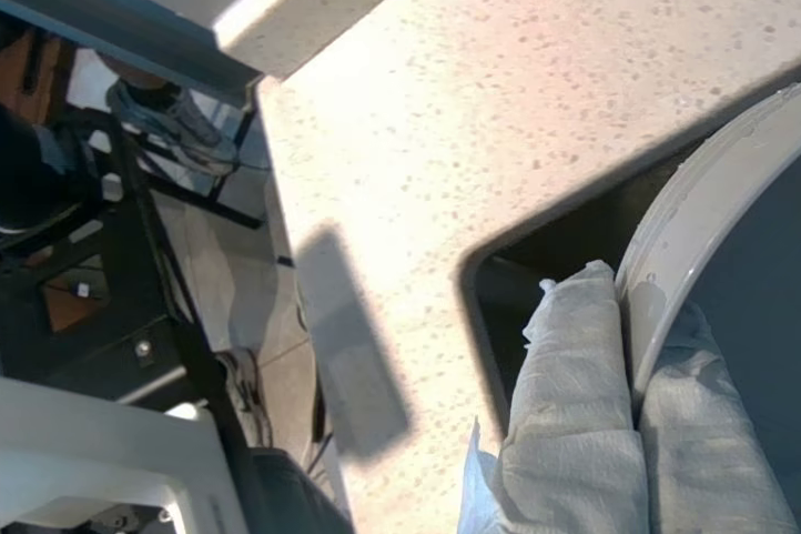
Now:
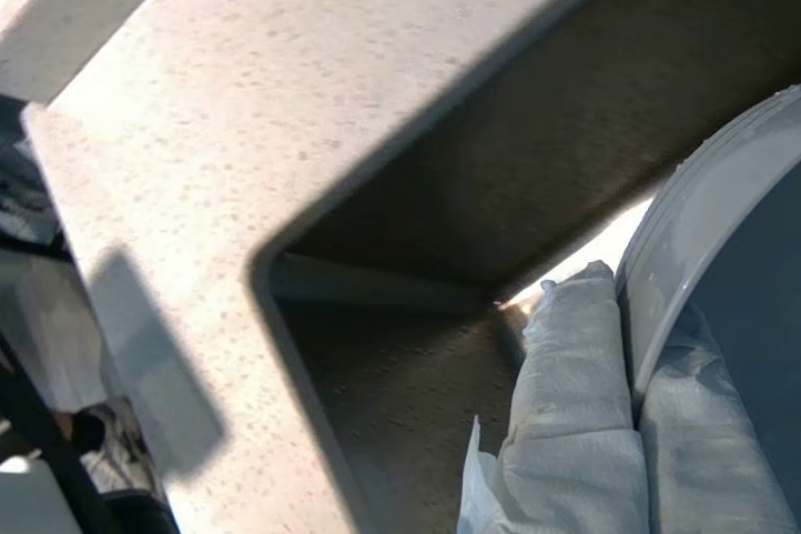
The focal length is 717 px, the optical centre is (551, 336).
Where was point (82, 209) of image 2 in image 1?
[301, 183]
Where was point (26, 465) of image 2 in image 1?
[193, 413]
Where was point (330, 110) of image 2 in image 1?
[572, 123]
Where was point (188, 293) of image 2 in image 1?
[394, 282]
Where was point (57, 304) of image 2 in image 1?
[201, 252]
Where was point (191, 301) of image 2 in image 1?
[396, 290]
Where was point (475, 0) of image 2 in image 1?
[750, 33]
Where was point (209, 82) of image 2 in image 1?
[448, 79]
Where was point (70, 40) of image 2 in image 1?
[320, 22]
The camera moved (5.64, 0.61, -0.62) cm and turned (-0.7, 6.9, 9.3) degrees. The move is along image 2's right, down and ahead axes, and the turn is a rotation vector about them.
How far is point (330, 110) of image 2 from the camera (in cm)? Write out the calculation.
Match in image 1: (572, 123)
Lens distortion: small
Corrected for the turn = (572, 123) rotated by (0.7, -6.9, -9.3) degrees = (450, 118)
Disparity in x = 450 - 330 = 120 px
Pixels from centre = 450 - 551 = -101 px
Depth = (focal length * move right - pixels from centre * move ahead) / disparity = (717 * 5.64 - (-101) * (-0.62)) / 120 = (4043.88 - 62.62) / 120 = 3981.26 / 120 = 33.2 cm
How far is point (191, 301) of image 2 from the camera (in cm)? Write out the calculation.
Match in image 1: (396, 290)
Lens distortion: small
Corrected for the turn = (396, 290) rotated by (0.7, -6.9, -9.3) degrees = (297, 313)
Disparity in x = 297 - 191 = 106 px
Pixels from centre = 297 - 551 = -254 px
Depth = (focal length * move right - pixels from centre * move ahead) / disparity = (717 * 5.64 - (-254) * (-0.62)) / 106 = (4043.88 - 157.48) / 106 = 3886.4 / 106 = 36.7 cm
